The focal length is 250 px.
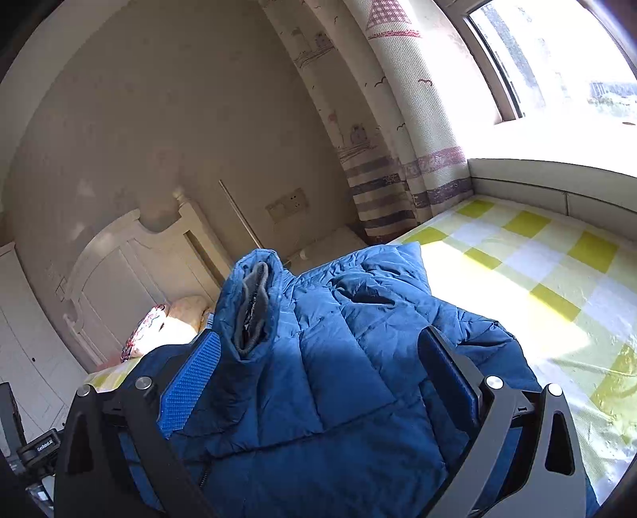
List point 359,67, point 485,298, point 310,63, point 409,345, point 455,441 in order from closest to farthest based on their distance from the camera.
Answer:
point 455,441
point 409,345
point 485,298
point 359,67
point 310,63

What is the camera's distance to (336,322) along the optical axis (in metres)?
0.23

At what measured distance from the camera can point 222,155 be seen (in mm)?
937

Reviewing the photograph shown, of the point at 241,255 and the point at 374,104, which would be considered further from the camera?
the point at 241,255

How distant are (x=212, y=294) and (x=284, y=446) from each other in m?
1.08

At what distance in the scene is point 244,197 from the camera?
1011 millimetres

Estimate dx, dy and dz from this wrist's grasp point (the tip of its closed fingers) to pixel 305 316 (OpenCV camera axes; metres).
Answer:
(-0.018, 0.021, 0.136)

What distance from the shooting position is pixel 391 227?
764 mm

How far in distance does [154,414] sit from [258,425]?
13.2 centimetres

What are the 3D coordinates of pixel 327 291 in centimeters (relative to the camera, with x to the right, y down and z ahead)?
(0.9, 3.4, 29.8)

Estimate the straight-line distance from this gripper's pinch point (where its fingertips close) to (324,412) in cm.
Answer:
7.2

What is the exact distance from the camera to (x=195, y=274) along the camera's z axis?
41.64 inches

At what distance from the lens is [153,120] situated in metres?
0.82

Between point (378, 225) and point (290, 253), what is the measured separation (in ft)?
1.54

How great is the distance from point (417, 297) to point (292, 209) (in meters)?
0.93

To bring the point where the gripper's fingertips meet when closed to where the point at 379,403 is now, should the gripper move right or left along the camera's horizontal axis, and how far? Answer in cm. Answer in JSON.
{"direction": "right", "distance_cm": 3.8}

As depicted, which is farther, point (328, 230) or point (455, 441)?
point (328, 230)

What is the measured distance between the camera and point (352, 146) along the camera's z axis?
2.322 feet

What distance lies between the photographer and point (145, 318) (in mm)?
874

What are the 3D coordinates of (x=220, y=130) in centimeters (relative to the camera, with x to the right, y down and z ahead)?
(-43.9, -58.7, 89.5)

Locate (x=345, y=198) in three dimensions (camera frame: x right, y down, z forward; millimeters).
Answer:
(111, -294, 1064)

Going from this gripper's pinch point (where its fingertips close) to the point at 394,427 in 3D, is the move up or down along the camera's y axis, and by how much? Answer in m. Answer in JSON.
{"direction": "down", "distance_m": 0.062}

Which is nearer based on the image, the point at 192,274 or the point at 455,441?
the point at 455,441

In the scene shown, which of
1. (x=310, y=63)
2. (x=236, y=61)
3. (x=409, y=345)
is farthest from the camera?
(x=236, y=61)

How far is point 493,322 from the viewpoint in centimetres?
13.2

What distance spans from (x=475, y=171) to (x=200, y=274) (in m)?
1.13

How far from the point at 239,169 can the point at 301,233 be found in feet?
1.32
